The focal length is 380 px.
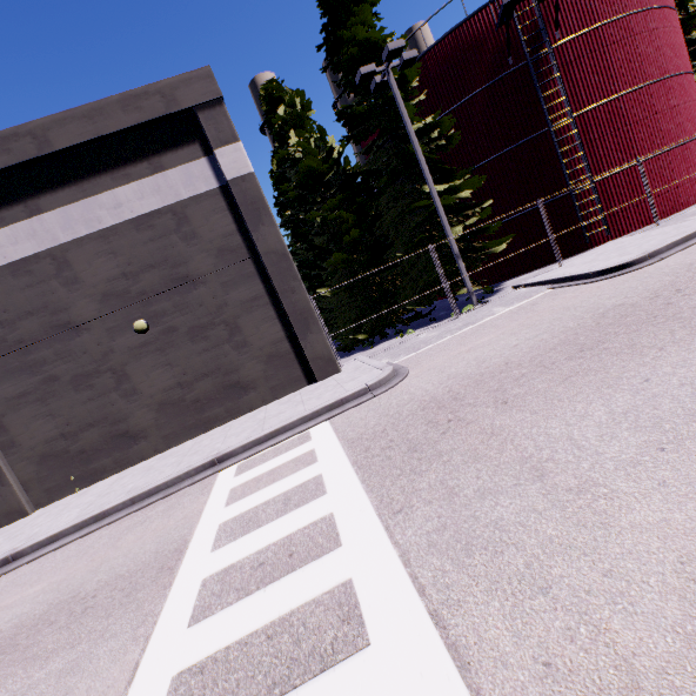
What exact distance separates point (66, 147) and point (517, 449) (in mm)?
14880

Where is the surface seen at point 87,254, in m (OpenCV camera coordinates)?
(-8.38, -3.00, 12.23)

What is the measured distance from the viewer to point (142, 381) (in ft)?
41.7

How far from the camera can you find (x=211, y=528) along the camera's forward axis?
626 cm

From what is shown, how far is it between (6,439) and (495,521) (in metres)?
15.0

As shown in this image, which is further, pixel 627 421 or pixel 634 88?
pixel 634 88

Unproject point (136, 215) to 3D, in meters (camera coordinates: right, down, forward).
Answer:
(-6.90, -4.31, 12.43)

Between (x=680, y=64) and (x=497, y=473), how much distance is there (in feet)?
81.9

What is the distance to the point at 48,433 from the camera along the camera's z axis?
12.3m

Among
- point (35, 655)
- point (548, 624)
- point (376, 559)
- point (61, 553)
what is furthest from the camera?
point (61, 553)

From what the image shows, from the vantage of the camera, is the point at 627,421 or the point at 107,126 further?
the point at 107,126

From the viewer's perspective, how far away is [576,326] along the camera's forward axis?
8.45 m

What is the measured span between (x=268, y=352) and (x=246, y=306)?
69.8 inches

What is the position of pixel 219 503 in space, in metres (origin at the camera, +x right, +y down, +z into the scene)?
(-2.45, 2.97, 7.14)

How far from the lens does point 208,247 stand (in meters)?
12.9

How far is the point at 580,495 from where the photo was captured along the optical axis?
3571 mm

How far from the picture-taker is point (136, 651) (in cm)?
406

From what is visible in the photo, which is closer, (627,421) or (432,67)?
(627,421)

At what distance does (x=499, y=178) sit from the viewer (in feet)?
62.7

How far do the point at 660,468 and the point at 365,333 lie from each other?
14802 mm

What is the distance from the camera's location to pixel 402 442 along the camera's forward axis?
6.37m

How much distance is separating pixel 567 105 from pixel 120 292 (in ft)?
66.6

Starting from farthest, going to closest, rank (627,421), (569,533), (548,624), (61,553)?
1. (61,553)
2. (627,421)
3. (569,533)
4. (548,624)
